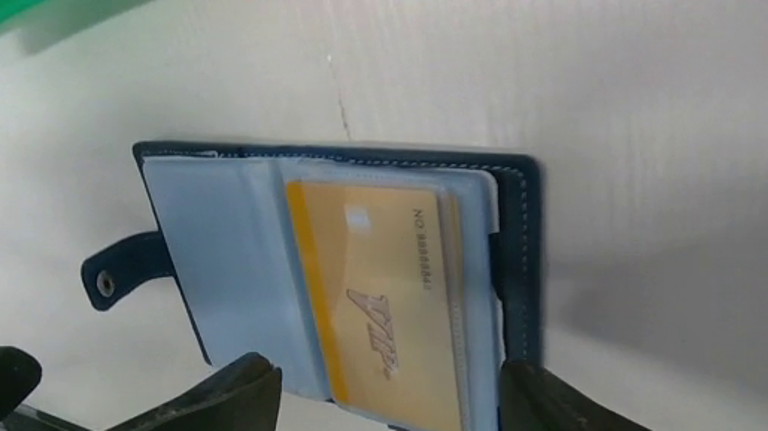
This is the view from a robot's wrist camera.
[request] If every pixel's y were replaced by height minus y, which side would the card holder seen at (227, 240) land on, right or left?
[reply] left
[request] Would someone who claims the card holder seen at (227, 240) lies right of the image centre be mistaken?
[reply] yes
